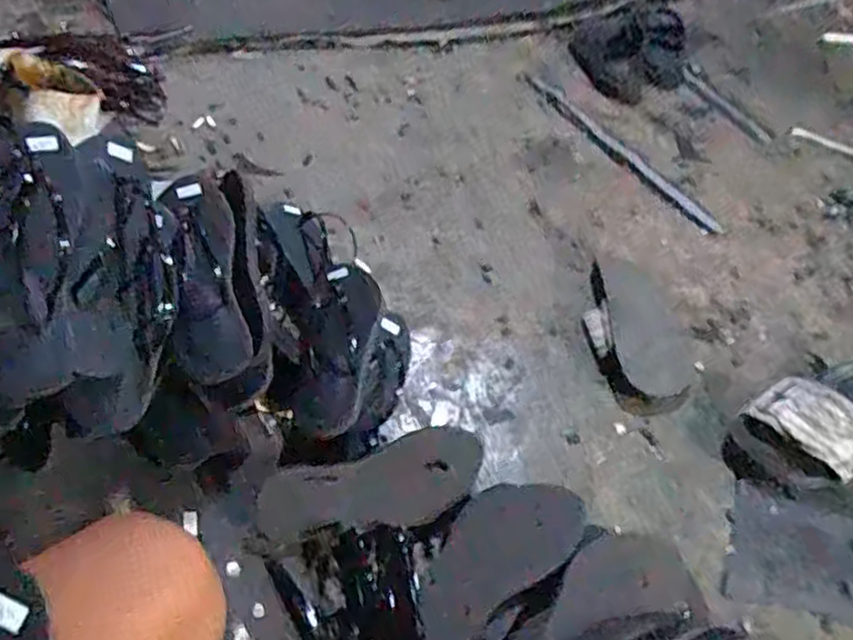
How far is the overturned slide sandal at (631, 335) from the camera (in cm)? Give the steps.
Opposite edges: (592, 260), (680, 405)
Actual span ~ 21.0 cm
Apparent span = sqrt((680 - 592)**2 + (405 - 260)**2) = 170 px
Focal length ~ 720 px
Distance = focal length * actual span / apparent span = 720 * 21.0 / 170 = 88.9 cm
